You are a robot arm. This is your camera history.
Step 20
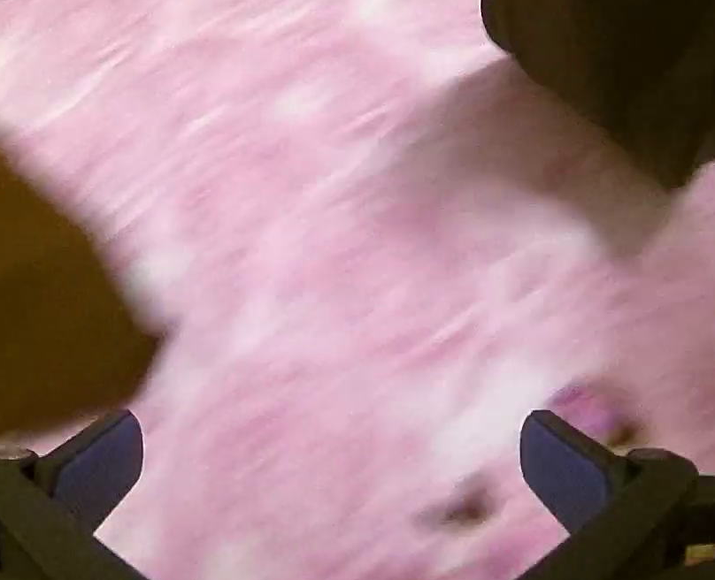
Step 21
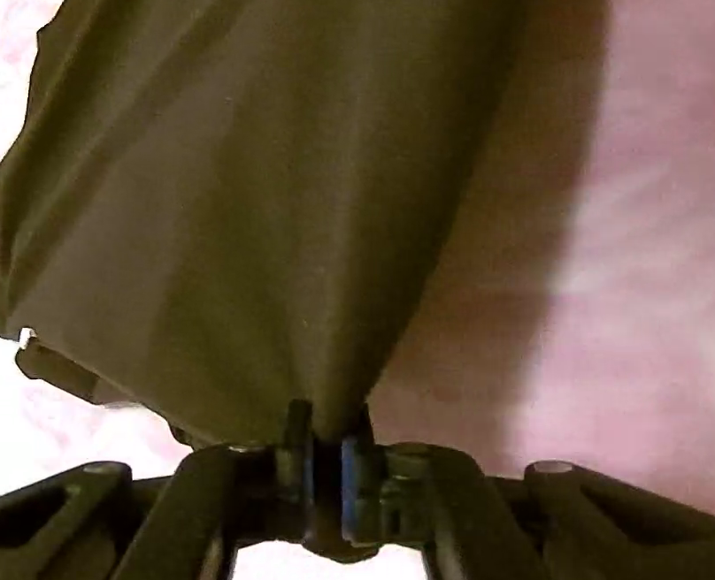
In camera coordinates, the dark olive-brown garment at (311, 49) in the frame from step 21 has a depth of 182 millimeters.
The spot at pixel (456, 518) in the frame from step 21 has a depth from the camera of 83 millimeters.
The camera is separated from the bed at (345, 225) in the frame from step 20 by 346 millimeters.
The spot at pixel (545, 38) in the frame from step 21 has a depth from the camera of 193 millimeters.
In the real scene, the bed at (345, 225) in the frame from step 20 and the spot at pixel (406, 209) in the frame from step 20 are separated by 34 millimeters, point to point.
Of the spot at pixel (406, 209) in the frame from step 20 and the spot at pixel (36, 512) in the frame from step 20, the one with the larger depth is the spot at pixel (406, 209) in the frame from step 20.
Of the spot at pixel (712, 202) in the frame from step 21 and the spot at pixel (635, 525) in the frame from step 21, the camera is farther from the spot at pixel (712, 202) in the frame from step 21.
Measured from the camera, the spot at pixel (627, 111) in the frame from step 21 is 178 millimeters away.
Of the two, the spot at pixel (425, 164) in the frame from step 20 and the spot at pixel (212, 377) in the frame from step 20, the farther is the spot at pixel (425, 164) in the frame from step 20.
